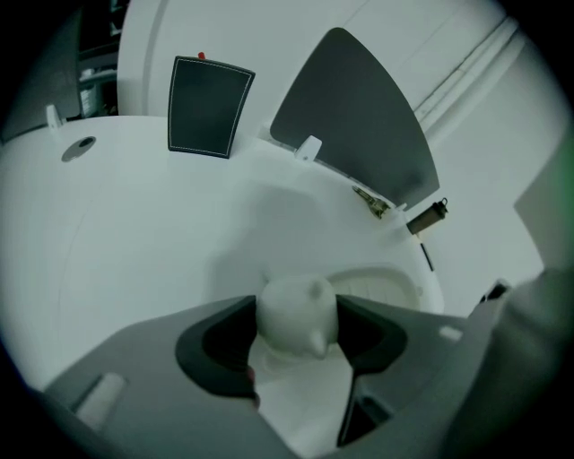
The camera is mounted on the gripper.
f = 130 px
farther of the spot at pixel (178, 199) and the spot at pixel (340, 204): the spot at pixel (340, 204)
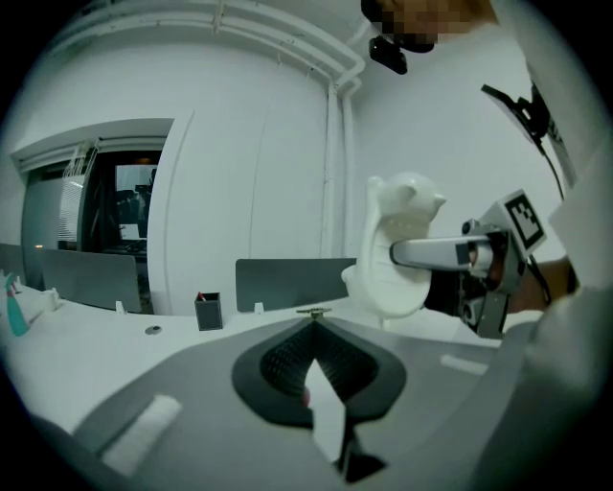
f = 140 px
farther of the spot at pixel (309, 310) and the spot at pixel (328, 126): the spot at pixel (328, 126)
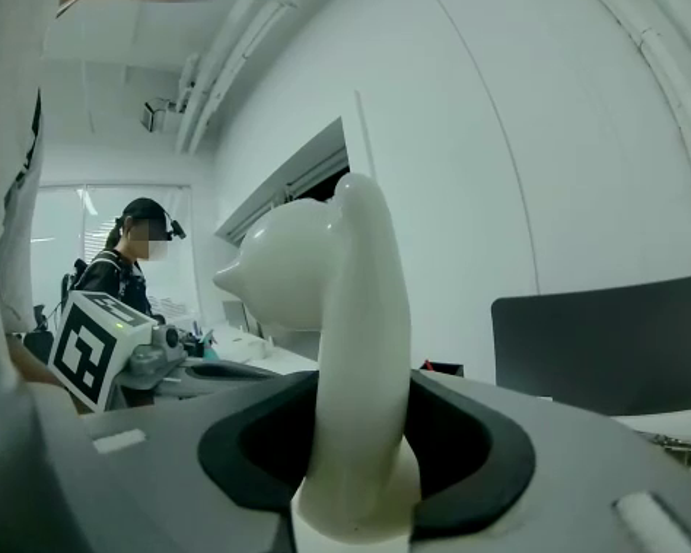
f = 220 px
farther of the spot at pixel (513, 237) and the spot at pixel (254, 197): the spot at pixel (254, 197)
